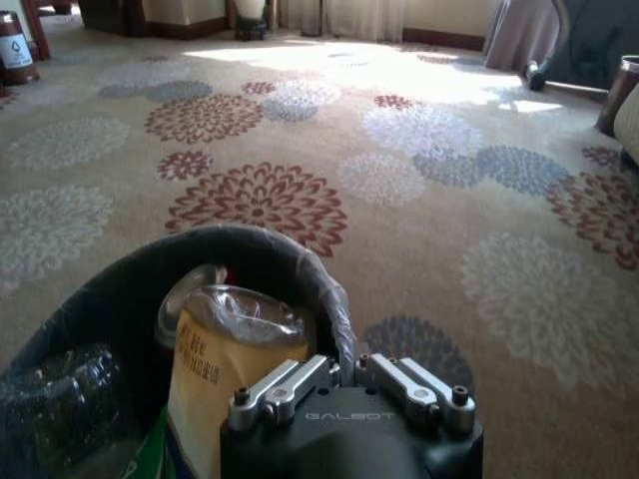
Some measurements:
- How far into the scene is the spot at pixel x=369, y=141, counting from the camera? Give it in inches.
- approx. 57.6 inches
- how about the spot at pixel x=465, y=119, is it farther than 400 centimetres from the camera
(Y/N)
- N
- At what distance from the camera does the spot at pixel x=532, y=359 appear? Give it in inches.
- approx. 27.7 inches
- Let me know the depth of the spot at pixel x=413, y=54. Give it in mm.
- approx. 2736 millimetres
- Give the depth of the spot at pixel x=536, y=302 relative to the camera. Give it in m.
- approx. 0.818 metres
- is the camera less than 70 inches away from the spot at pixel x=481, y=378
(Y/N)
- Y
